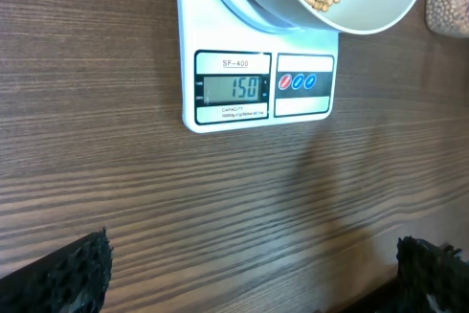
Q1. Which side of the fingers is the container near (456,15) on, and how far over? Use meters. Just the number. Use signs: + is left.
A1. -0.232

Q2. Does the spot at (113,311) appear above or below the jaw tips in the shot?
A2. below

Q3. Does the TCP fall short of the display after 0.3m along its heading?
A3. no

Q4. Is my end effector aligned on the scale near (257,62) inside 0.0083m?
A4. no

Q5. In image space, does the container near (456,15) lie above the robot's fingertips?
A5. yes

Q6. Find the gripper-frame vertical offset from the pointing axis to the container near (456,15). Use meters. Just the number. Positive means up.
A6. 0.046

